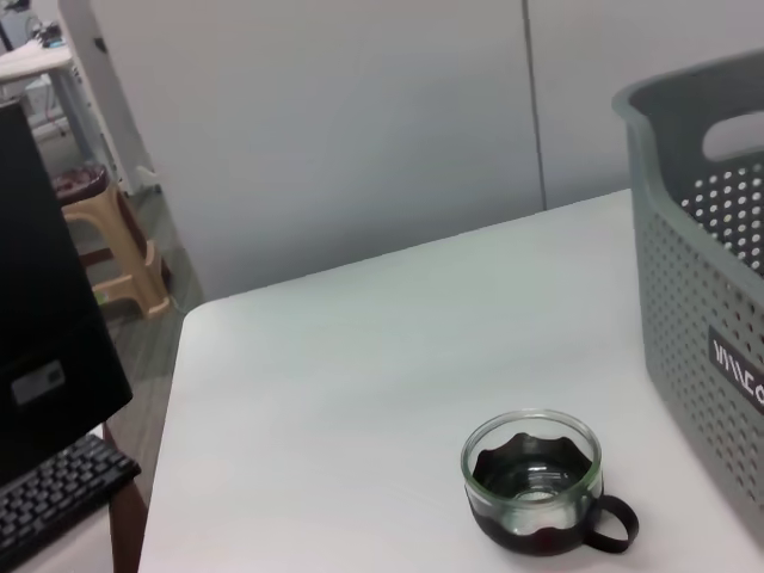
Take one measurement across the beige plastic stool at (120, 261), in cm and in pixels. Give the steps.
True size: about 54.8 cm
Edge pixels: (75, 171), (148, 317)
Size in the image = sqrt((148 - 75)^2 + (317 - 171)^2) = 163 px
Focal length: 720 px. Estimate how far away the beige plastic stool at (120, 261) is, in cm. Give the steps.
Distance from the camera = focal length * true size / size in the image = 720 * 54.8 / 163 = 242.1 cm
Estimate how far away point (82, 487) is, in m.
0.818
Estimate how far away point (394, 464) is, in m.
0.476
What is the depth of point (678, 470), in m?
0.419
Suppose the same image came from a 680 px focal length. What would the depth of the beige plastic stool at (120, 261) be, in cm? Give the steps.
Distance from the camera = focal length * true size / size in the image = 680 * 54.8 / 163 = 228.6 cm
